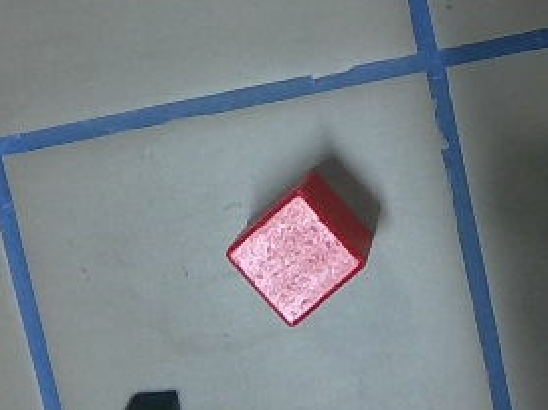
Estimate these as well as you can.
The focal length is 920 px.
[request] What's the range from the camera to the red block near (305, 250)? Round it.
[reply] 43 centimeters
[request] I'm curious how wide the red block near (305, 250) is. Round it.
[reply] 6 centimeters
